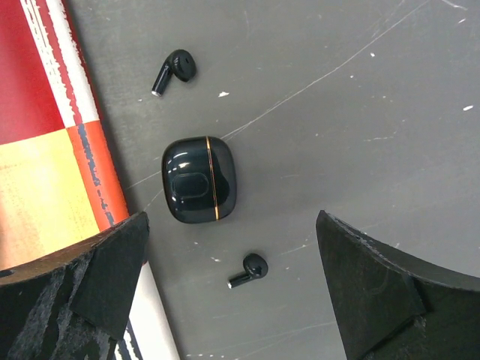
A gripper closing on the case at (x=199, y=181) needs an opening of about 0.043 m.
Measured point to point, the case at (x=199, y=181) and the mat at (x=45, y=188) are 0.094 m apart.
